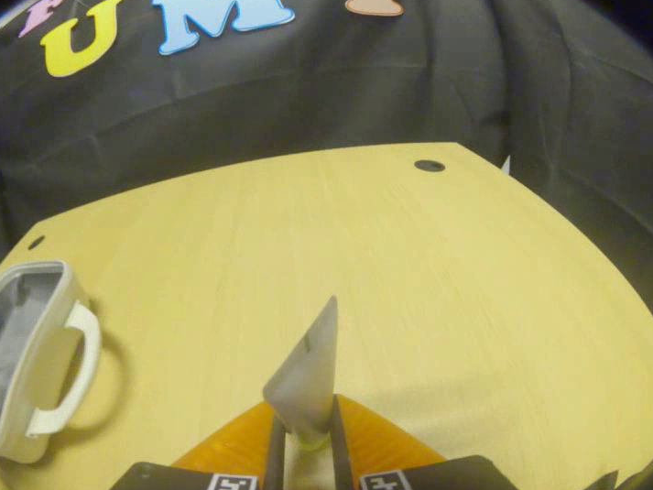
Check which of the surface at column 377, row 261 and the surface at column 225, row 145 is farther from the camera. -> the surface at column 225, row 145
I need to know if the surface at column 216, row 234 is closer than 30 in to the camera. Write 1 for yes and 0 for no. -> 1
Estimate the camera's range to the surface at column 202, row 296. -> 10.8 in
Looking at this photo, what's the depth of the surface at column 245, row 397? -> 7.2 in
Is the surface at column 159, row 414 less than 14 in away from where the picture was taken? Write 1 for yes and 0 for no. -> 1
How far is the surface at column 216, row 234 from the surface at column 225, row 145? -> 16.0 in
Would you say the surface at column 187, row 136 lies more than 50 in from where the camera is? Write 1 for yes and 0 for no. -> 0
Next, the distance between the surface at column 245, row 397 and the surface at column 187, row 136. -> 27.0 in
